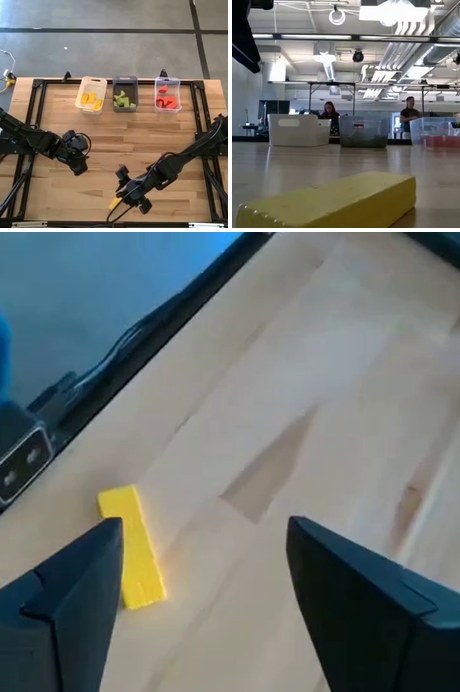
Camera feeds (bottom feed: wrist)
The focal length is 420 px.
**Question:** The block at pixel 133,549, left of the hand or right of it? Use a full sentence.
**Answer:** From the hand's current position, the block at pixel 133,549 is to the left.

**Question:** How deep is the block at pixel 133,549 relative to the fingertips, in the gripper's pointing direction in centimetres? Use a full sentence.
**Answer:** The axial distance from the jaws to the block at pixel 133,549 is 11.5 cm.

